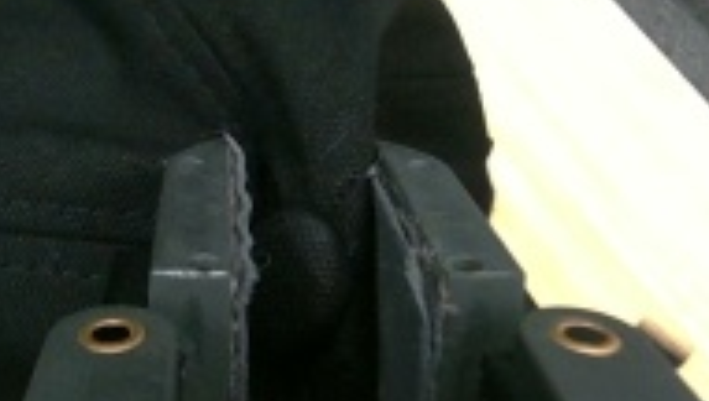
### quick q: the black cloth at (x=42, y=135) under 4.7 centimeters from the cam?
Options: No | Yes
No

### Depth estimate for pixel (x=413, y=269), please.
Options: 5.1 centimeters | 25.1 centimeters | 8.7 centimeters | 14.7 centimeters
8.7 centimeters

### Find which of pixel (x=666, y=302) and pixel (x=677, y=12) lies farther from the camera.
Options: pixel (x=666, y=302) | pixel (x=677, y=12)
pixel (x=677, y=12)

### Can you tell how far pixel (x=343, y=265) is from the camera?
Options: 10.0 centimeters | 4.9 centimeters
10.0 centimeters

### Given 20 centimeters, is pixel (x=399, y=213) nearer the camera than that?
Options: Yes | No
Yes

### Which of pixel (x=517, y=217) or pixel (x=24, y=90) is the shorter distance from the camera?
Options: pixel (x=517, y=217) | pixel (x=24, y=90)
pixel (x=24, y=90)

